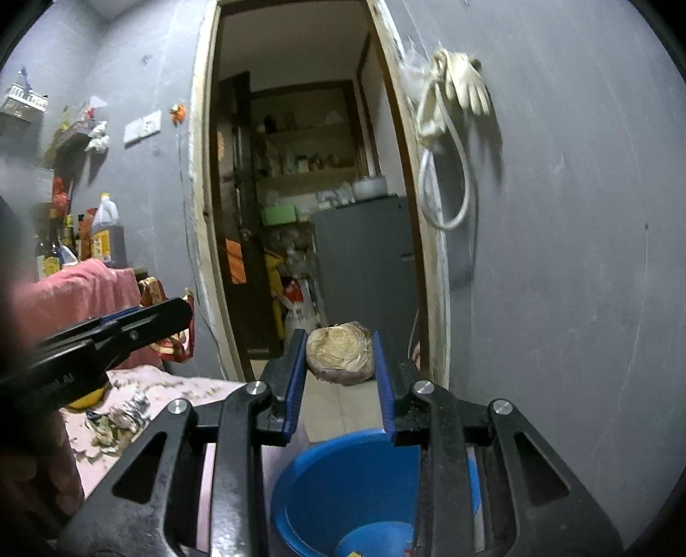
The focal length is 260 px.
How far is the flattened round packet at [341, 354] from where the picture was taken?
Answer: 110 millimetres or so.
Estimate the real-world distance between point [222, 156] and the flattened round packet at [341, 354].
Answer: roughly 1746 millimetres
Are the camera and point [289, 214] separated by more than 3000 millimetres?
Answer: No.
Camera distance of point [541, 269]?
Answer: The camera is 467 millimetres from point [541, 269].
